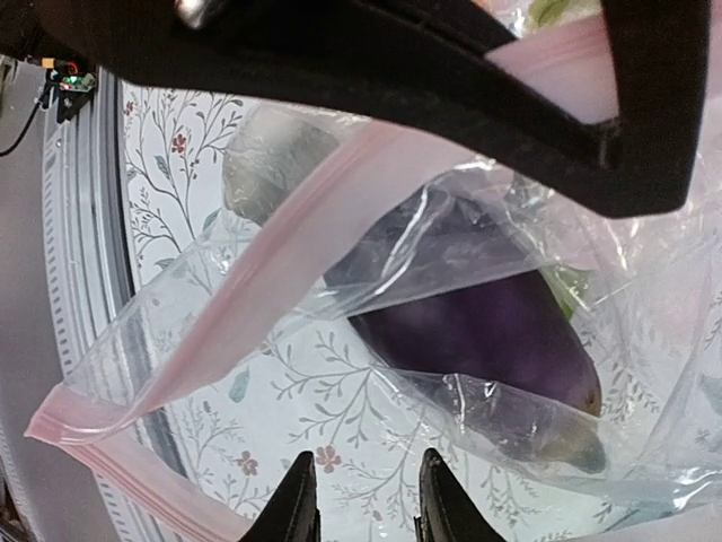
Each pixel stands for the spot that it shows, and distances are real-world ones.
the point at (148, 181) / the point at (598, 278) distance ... 316 millimetres.
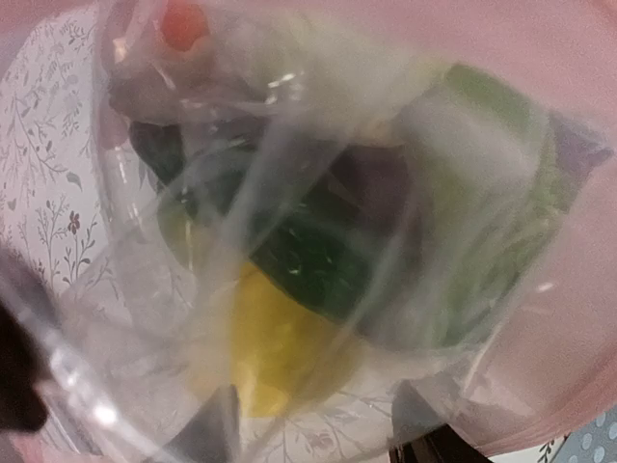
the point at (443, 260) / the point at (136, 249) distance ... 199 millimetres.
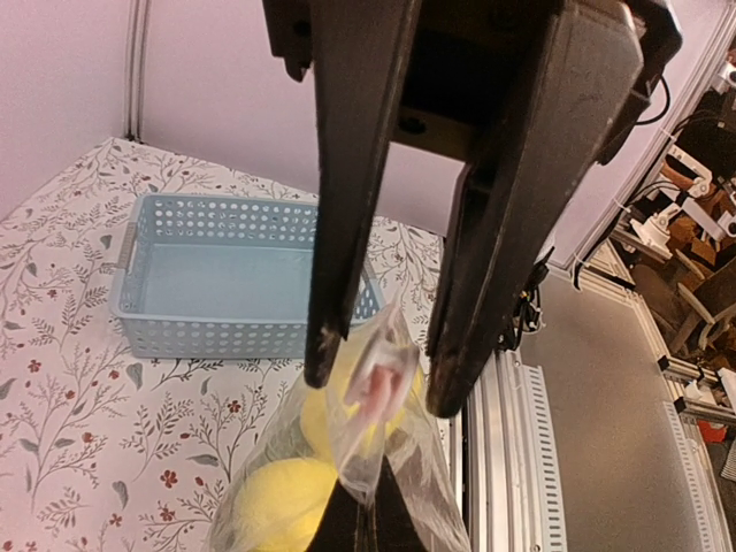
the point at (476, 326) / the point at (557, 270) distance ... 842 millimetres.
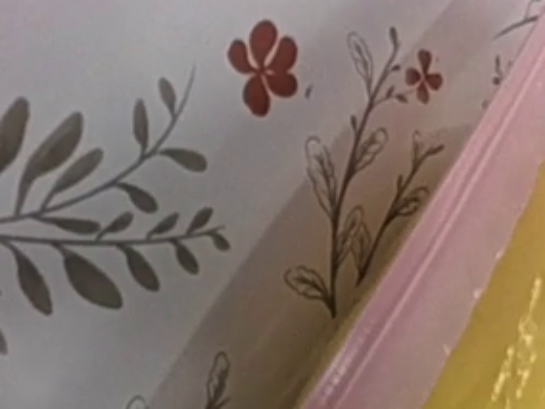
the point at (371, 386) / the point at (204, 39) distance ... 67 millimetres.
